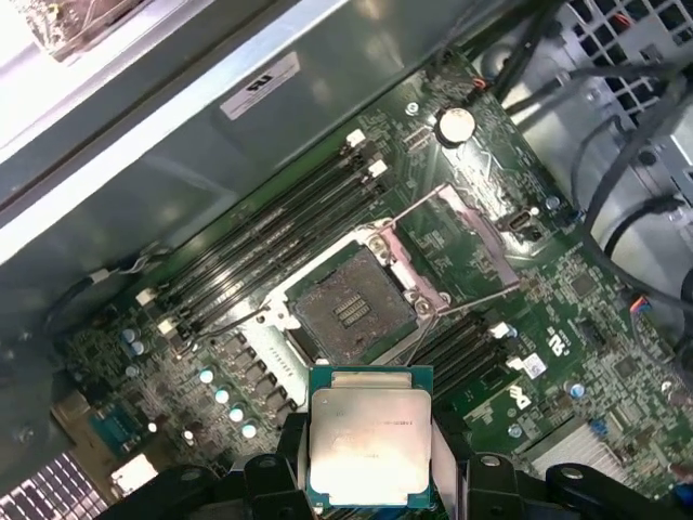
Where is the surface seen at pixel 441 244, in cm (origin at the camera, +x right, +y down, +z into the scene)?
(5.8, -1.3, 25.8)

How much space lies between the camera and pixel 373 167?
0.237 meters

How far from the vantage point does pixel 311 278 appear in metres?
0.256

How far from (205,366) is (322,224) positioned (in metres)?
0.110

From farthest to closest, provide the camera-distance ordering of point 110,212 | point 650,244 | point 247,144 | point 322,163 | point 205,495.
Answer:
point 650,244, point 322,163, point 247,144, point 110,212, point 205,495

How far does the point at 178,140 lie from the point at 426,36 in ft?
0.458

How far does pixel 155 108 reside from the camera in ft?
0.344

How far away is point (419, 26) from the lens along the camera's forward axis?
19.1 cm

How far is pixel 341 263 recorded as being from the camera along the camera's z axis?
25.5cm

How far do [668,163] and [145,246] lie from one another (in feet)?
0.839

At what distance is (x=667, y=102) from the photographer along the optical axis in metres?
0.181

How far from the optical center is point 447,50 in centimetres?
24.5

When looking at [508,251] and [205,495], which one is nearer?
[205,495]

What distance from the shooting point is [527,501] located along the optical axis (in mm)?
102

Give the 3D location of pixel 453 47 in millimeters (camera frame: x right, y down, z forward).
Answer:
(64, -129, 250)

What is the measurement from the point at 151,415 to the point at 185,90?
22.1 cm

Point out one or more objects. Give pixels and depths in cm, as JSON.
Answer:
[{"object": "cpu", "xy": [368, 444], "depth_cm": 15.1}, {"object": "open socket", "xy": [352, 309], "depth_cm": 25.7}]

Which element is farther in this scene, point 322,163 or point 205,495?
point 322,163
